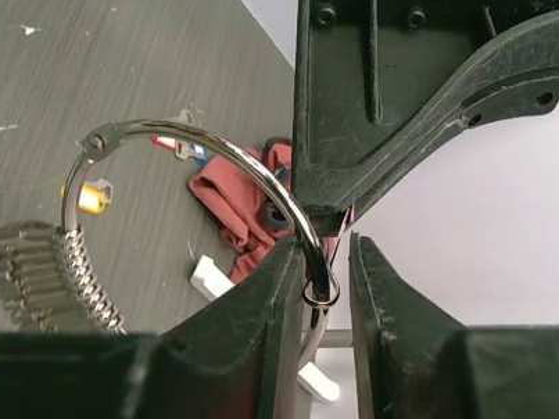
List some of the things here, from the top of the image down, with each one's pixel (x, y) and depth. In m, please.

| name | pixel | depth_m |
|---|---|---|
| red cloth | [232, 197] | 0.697 |
| white plastic bar | [207, 276] | 0.640 |

